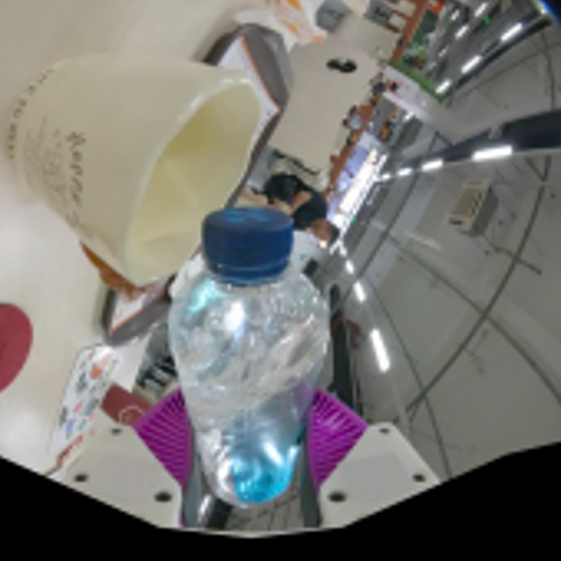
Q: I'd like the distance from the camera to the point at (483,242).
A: About 3504 millimeters
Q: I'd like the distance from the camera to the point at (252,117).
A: About 111 millimeters
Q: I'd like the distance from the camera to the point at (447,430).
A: About 2707 millimeters
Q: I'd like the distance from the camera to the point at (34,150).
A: About 68 millimeters
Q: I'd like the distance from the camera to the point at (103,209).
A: About 69 millimeters
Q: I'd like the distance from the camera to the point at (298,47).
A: About 509 millimeters
